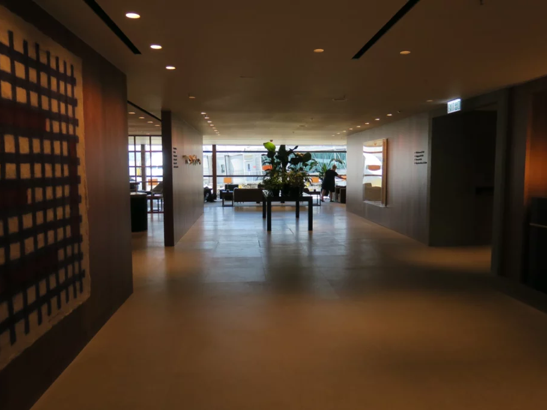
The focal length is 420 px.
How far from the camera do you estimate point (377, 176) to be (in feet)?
38.5

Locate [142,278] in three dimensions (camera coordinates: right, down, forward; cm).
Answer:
(-191, 107, 613)

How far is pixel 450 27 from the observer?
3.48 m

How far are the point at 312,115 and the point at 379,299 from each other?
5.19m

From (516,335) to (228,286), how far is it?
3.38 m

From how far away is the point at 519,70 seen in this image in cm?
494

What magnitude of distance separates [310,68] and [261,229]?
6098mm

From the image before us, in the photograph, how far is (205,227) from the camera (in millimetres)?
10976

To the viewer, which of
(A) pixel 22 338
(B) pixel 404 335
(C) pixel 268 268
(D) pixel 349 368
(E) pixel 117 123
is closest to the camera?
(A) pixel 22 338

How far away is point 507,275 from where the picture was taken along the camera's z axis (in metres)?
6.12

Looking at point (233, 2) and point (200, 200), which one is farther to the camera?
point (200, 200)

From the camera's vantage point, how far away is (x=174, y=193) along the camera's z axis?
8.66 m

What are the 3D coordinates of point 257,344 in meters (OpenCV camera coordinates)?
(-0.15, 1.29, 3.86)

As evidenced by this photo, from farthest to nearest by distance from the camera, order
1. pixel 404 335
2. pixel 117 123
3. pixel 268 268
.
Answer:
pixel 268 268 → pixel 117 123 → pixel 404 335

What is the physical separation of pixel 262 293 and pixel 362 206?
839cm

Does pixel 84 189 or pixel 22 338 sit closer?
pixel 22 338

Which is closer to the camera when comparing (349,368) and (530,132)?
(349,368)

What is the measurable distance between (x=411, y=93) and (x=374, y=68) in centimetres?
195

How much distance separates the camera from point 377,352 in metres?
3.69

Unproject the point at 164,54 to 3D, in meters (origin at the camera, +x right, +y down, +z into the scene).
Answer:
(-1.13, -1.55, 4.34)

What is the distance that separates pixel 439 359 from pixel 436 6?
283 cm

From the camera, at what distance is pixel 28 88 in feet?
9.53

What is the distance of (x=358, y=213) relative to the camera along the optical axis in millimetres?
13526
